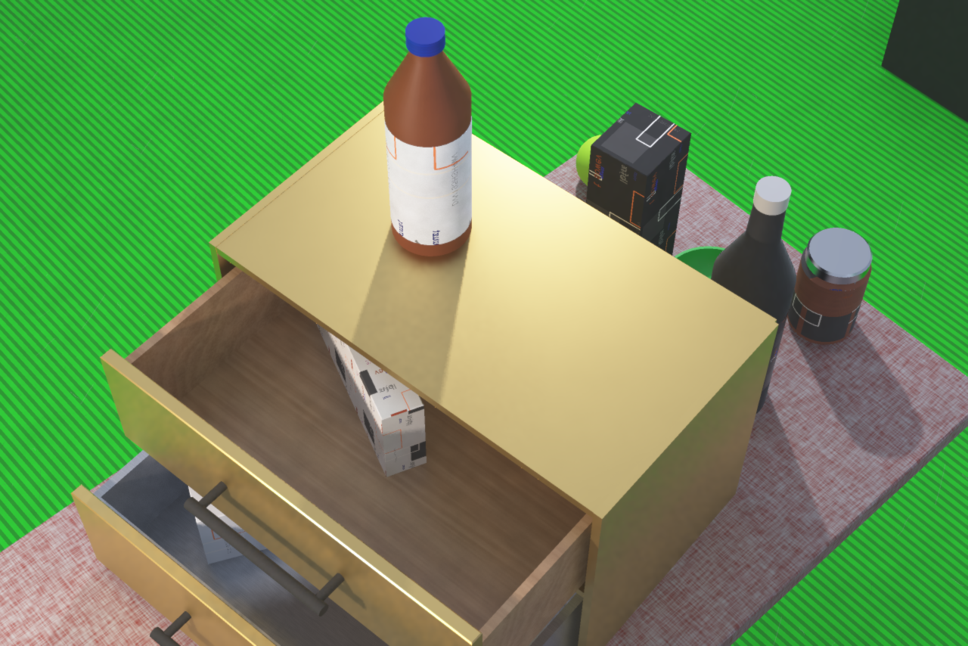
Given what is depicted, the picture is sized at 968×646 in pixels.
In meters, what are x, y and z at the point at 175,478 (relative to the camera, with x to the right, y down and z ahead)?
(-0.288, 0.145, 1.461)

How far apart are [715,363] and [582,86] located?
5.016ft

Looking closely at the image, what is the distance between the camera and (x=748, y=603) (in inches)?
56.40

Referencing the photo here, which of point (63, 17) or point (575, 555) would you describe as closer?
point (575, 555)

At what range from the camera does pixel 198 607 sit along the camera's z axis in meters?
1.308

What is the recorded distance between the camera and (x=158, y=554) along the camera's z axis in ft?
4.319

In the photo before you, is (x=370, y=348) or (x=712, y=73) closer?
(x=370, y=348)

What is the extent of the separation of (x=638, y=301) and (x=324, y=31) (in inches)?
64.67

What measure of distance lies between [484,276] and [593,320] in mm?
101

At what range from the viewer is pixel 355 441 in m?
1.370

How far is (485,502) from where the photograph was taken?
4.372ft

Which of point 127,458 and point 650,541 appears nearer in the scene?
point 650,541

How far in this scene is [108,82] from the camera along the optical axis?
8.957 ft

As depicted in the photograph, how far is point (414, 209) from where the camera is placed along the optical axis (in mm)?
1288

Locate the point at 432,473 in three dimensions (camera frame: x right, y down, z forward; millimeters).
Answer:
(-44, 129, 1350)

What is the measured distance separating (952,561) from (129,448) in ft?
3.860

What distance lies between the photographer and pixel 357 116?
2681 millimetres
